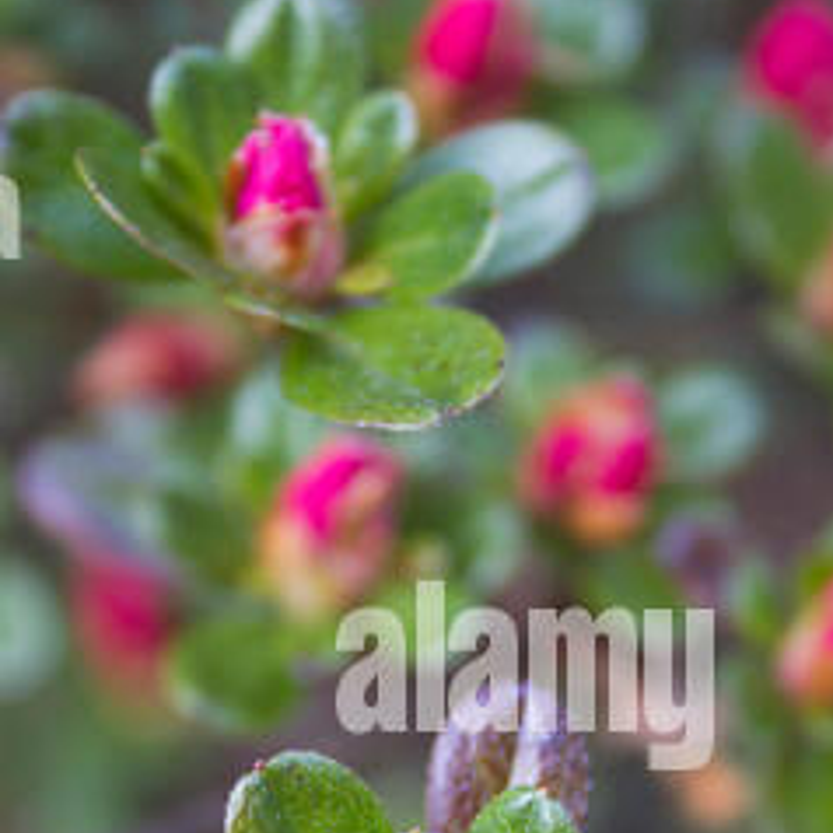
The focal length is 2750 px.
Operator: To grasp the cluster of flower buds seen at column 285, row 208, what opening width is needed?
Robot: 0.009 m.
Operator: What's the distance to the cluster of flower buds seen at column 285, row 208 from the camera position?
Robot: 0.225 m.
